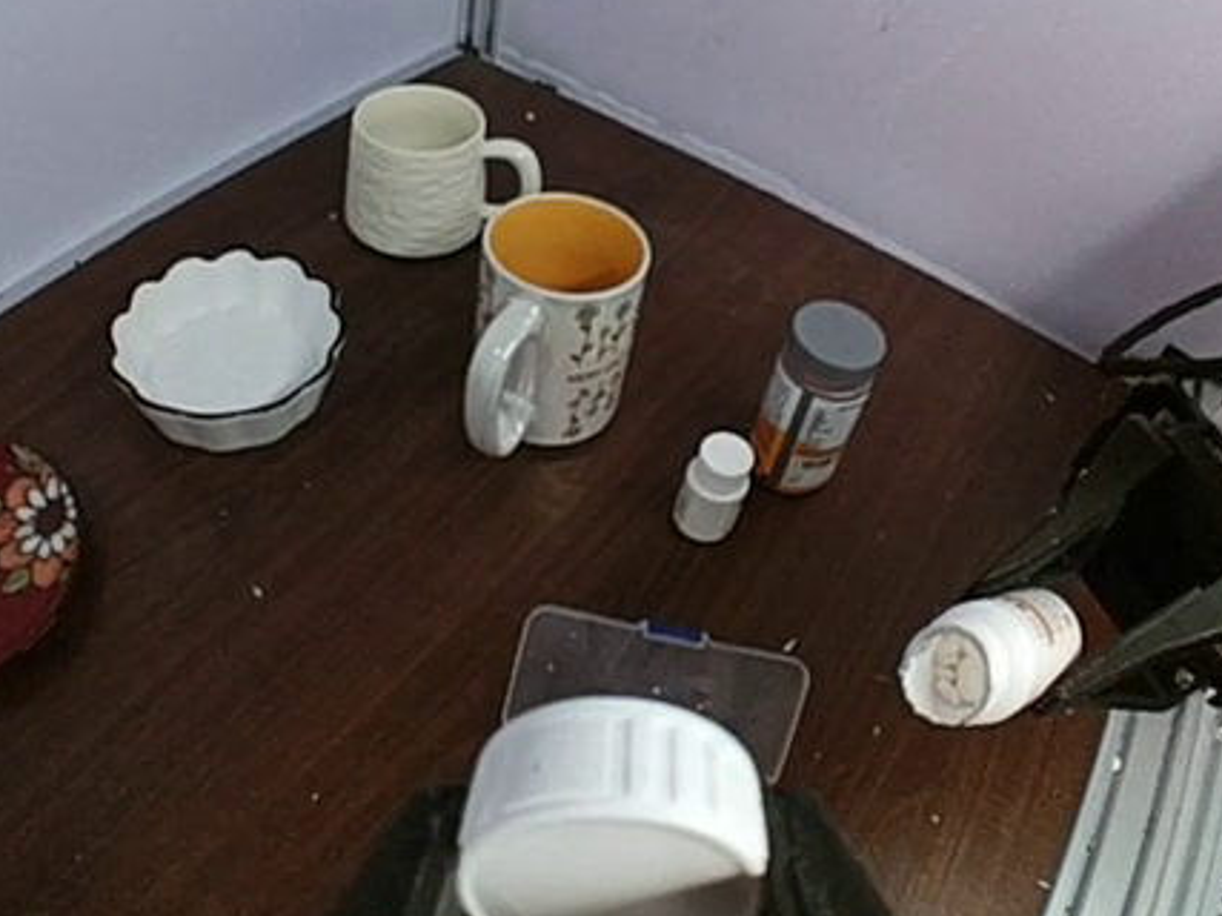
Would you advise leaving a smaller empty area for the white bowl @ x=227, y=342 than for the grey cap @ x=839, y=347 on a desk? No.
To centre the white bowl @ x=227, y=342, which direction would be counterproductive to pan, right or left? Right.
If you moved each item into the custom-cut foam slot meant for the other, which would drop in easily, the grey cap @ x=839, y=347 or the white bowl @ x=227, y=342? The grey cap.
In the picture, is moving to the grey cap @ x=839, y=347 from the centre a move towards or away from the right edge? Towards.
